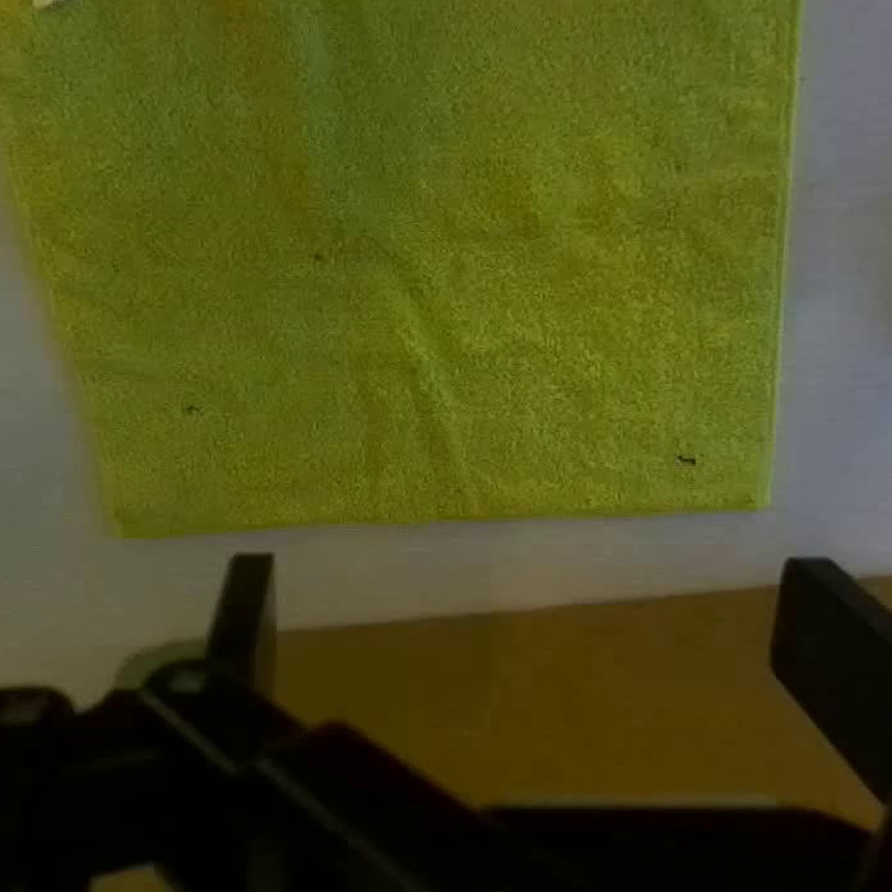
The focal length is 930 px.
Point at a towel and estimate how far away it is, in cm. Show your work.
Location: (402, 208)
Opposite edges: (37, 265), (783, 265)
Size in the image = 783 - 37 = 746 px
Actual size ≈ 37.1 cm
Depth = focal length × actual size / size in the image = 930 × 37.1 / 746 = 46.3 cm
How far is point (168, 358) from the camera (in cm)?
49.6
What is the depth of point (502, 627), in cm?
55.4
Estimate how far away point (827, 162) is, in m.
0.434
